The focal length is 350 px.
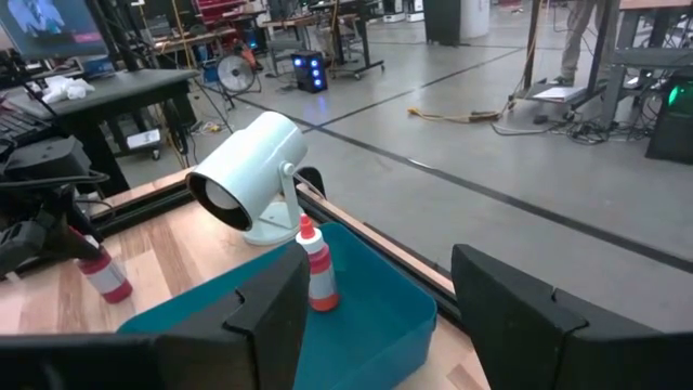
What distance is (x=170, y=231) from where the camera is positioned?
1.956ft

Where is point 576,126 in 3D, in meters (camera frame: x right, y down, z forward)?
(1.707, -0.524, 2.578)

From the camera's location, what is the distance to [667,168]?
1.96 metres

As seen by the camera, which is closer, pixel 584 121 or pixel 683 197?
pixel 683 197

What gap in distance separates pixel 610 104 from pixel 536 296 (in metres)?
3.07

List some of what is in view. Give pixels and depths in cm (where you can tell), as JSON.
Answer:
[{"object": "placed bottle", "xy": [315, 265]}, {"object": "white cylinder", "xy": [250, 174], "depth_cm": 44.9}, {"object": "tray", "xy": [368, 315], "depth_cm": 38.6}]

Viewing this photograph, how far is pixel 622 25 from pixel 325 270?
9.488 feet

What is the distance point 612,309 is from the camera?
4.148ft

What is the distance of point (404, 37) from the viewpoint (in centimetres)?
585.1

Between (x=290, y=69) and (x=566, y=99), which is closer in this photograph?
(x=566, y=99)

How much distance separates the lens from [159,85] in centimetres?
110.0

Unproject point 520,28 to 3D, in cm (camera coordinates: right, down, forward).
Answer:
(263.8, -256.1, 528.3)

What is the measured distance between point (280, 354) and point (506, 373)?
0.05 meters

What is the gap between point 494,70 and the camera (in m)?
4.13

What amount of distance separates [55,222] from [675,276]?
6.149 ft

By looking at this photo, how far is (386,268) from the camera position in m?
0.36

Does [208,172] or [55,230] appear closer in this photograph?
[55,230]

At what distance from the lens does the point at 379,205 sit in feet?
7.01
